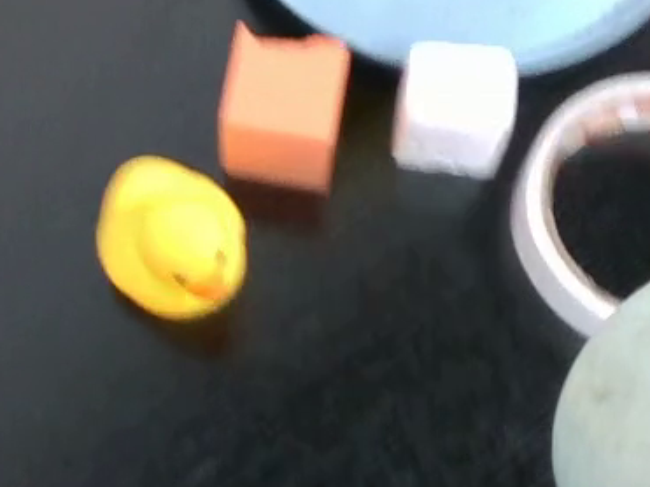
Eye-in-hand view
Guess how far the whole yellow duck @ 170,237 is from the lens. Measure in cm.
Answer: Approx. 32.0 cm.
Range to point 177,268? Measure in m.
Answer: Approx. 0.320 m.
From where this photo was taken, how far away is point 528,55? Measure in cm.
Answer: Approx. 40.0 cm.
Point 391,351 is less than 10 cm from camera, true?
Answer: Nope.
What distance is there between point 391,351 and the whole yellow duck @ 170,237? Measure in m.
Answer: Approx. 0.083 m.
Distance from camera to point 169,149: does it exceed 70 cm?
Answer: Nope.
